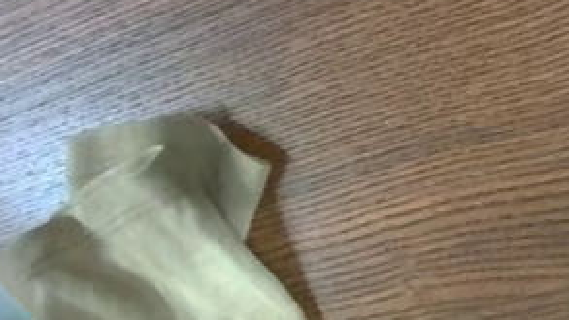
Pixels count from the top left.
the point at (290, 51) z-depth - 202 millimeters
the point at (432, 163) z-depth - 187 millimeters
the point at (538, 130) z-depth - 175 millimeters
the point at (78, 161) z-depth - 223 millimeters
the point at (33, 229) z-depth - 218 millimeters
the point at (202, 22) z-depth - 212 millimeters
